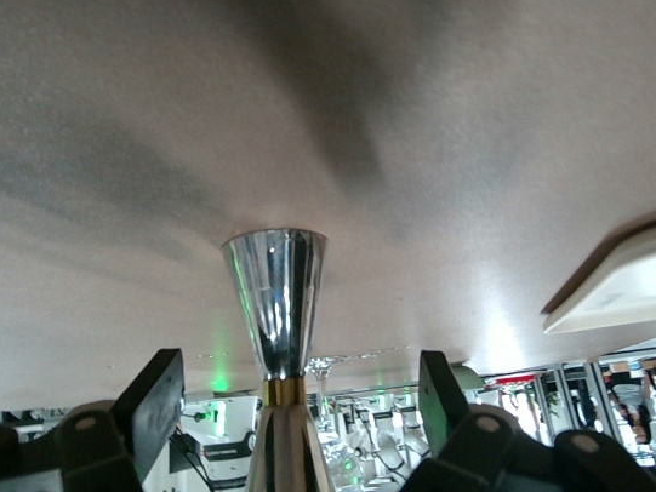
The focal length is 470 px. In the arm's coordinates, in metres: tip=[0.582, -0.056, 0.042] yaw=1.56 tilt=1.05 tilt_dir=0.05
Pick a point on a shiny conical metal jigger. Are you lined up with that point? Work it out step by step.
Shiny conical metal jigger: at (273, 262)
Spot straight below the gripper: (300, 383)
Offset right in the picture ≈ -0.004 m
Offset up in the picture ≈ 0.016 m
Picture right, in the arm's axes = (cos(yaw), sin(yaw)) = (cos(1.56), sin(1.56)) = (0.011, 1.000)
Picture up, in the arm's axes = (-sin(yaw), cos(yaw)) = (-1.000, 0.011)
Move = offset right × picture right + offset up × picture up = -0.004 × (0.011, 1.000) + 0.016 × (-1.000, 0.011) = (-0.016, -0.004) m
Goal = tip + move = (0.582, -0.056) + (-0.016, -0.004) = (0.566, -0.060) m
Length of the move = √((-0.016)² + (-0.004)²) = 0.016 m
Lined up (within 0.02 m)? 0.016 < 0.02, so yes
